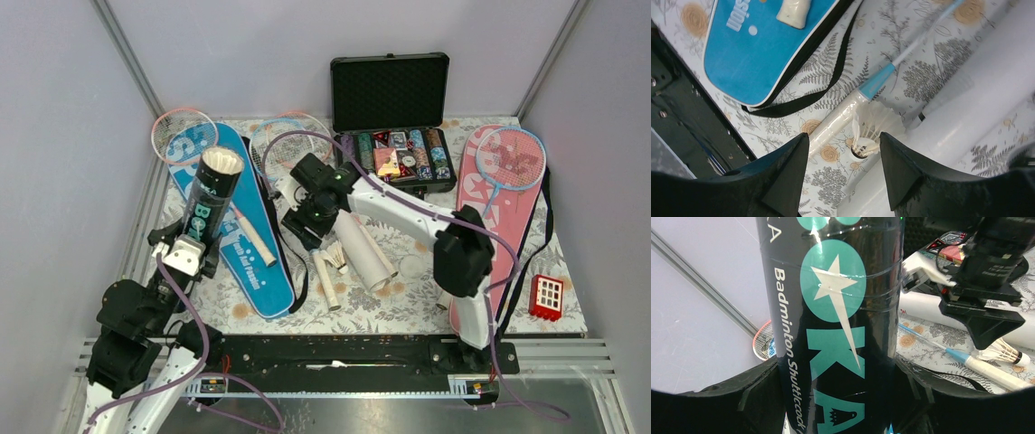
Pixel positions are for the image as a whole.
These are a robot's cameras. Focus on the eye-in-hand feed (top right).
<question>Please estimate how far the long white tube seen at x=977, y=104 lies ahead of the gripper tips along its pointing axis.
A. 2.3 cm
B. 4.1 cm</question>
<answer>B. 4.1 cm</answer>
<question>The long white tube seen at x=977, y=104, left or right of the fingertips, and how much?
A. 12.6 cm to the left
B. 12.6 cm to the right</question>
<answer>B. 12.6 cm to the right</answer>
